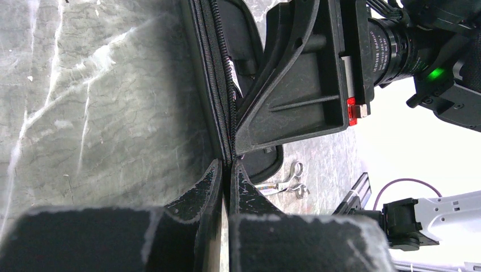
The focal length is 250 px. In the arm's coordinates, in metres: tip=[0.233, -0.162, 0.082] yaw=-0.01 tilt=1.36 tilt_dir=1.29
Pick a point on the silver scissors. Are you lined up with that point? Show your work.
Silver scissors: pixel (268, 189)
Going straight down, the gripper lands at: (160, 177)
Gap right in the image ≈ 0.157 m
Gap up in the image ≈ 0.009 m, ignoring height (the point only appears below the landing spot because of the viewpoint)
Image right, in the arm's axes = (cos(yaw), sin(yaw)) = (cos(-0.01), sin(-0.01)) = (1.000, -0.010)
Image up, in the arm's axes = (-sin(yaw), cos(yaw)) = (0.010, 1.000)
Move = gap right × image right + gap up × image up = 0.157 × (1.000, -0.010) + 0.009 × (0.010, 1.000) = (0.157, 0.007) m
New position = tip + move = (0.233, -0.162) + (0.157, 0.007) = (0.390, -0.155) m
Length of the move = √(0.157² + 0.007²) = 0.157 m
Lined up (within 0.02 m)? 0.157 ≥ 0.02, so no
